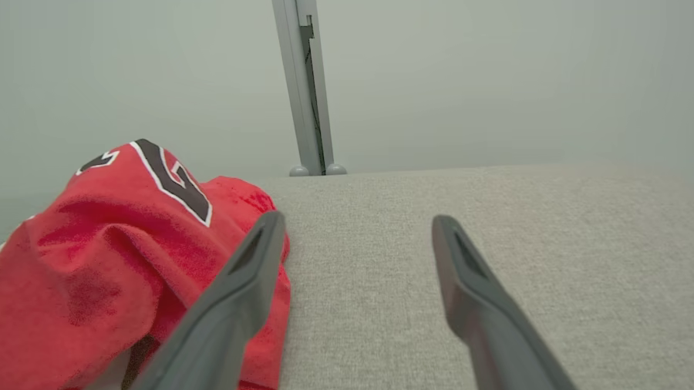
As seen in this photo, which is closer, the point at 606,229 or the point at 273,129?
the point at 606,229

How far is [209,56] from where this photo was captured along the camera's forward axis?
0.633m

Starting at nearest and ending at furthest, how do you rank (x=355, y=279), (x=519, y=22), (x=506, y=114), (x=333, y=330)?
(x=333, y=330)
(x=355, y=279)
(x=519, y=22)
(x=506, y=114)

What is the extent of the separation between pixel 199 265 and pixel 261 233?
0.301 ft

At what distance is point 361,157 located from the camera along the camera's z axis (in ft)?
2.299

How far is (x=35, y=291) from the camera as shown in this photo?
152 mm

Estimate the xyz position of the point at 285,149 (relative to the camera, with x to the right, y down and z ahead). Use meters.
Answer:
(-0.112, -0.083, 0.704)

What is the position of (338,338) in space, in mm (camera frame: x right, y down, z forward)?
(-5, 82, 213)

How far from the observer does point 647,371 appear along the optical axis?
0.589ft

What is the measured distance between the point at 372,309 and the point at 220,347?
0.559ft

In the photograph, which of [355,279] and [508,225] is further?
[508,225]

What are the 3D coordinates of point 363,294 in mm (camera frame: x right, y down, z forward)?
(11, 64, 241)

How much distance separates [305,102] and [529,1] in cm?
37.9

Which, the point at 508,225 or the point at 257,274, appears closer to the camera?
the point at 257,274

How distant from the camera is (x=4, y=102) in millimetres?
710

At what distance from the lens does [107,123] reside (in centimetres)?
71.1

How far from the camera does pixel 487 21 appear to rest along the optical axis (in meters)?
0.568

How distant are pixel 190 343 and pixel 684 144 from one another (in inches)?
32.94

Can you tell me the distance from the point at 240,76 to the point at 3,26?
40.9 cm

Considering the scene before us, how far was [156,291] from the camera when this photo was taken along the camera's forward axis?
160mm

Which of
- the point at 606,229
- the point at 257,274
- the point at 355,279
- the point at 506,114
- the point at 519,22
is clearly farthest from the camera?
the point at 506,114

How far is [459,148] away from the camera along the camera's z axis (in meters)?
0.671

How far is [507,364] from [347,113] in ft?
2.038
